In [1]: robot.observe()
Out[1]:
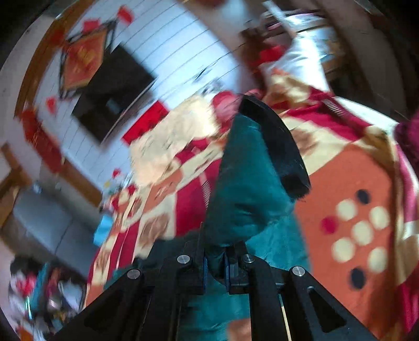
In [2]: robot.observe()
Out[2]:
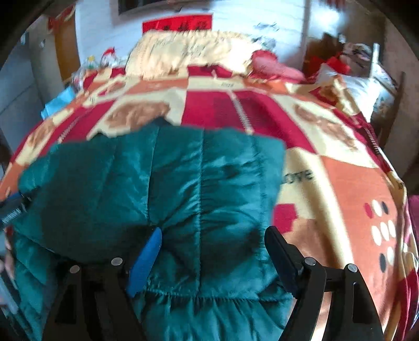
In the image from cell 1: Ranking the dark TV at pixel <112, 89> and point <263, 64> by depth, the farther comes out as the dark TV at pixel <112, 89>.
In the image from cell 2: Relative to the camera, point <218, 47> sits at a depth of 63.4 cm.
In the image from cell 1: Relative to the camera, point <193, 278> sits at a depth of 6.7 cm.
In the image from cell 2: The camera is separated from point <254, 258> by 10.6 cm.
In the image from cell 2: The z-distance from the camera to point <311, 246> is 14.4 cm.
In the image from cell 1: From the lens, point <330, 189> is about 22.0 cm away.
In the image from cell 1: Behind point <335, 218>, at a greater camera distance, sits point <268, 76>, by 43.0 cm.
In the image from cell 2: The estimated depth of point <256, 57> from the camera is 67.0 cm.
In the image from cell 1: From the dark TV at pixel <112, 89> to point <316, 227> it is 122.3 cm.
